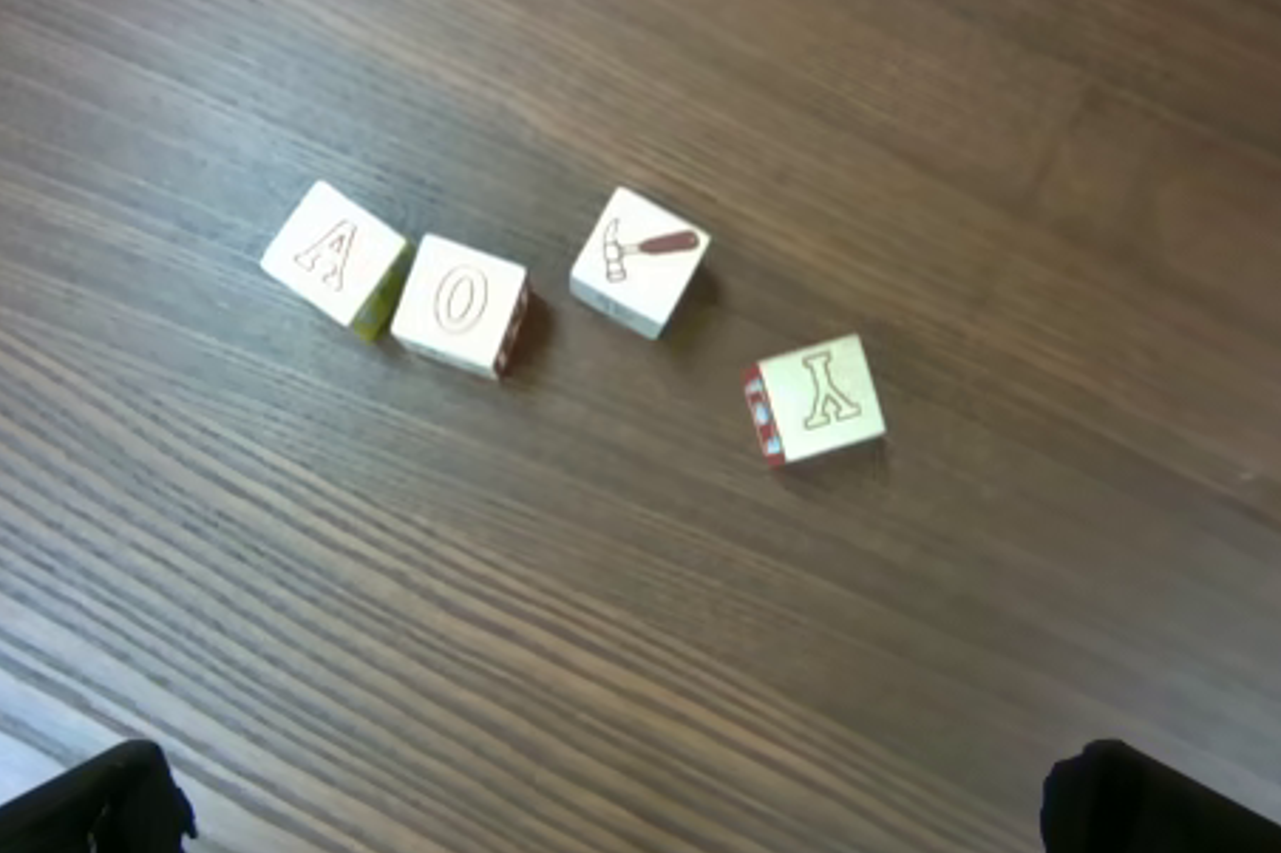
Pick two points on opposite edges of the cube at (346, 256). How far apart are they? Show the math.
Actual size: about 3.0 cm
Opposite edges: (313, 305), (375, 217)
Size in the image = sqrt((375 - 313)^2 + (305 - 217)^2) = 108 px
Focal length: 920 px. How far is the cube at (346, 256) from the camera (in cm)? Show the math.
Depth = focal length * actual size / size in the image = 920 * 3.0 / 108 = 25.6 cm
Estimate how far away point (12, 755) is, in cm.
27.6
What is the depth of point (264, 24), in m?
0.28
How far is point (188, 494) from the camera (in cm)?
27.9
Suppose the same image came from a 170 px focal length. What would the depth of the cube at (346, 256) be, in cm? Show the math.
Depth = focal length * actual size / size in the image = 170 * 3.0 / 108 = 4.7 cm
